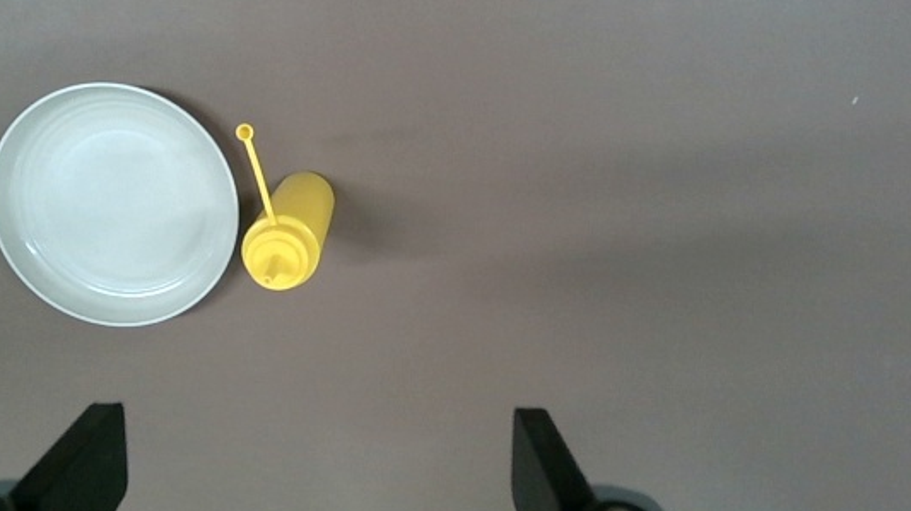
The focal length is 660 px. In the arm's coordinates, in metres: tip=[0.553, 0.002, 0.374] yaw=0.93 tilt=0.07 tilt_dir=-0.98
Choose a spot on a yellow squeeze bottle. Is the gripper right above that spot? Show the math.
Yellow squeeze bottle: at (282, 243)
Spot straight below the gripper: (361, 170)
Offset right in the image ≈ -0.043 m
Offset up in the image ≈ -0.019 m
Image right, in the arm's axes = (cos(yaw), sin(yaw)) = (cos(0.93), sin(0.93)) = (0.598, 0.802)
Image up, in the arm's axes = (-sin(yaw), cos(yaw)) = (-0.802, 0.598)
Move = offset right × image right + offset up × image up = -0.043 × (0.598, 0.802) + (-0.019) × (-0.802, 0.598) = (-0.010, -0.046) m
New position = tip + move = (0.553, 0.002) + (-0.010, -0.046) = (0.543, -0.044) m
Distance to move = √((-0.010)² + (-0.046)²) = 0.047 m
Lined up (within 0.02 m)? 0.047 ≥ 0.02, so no
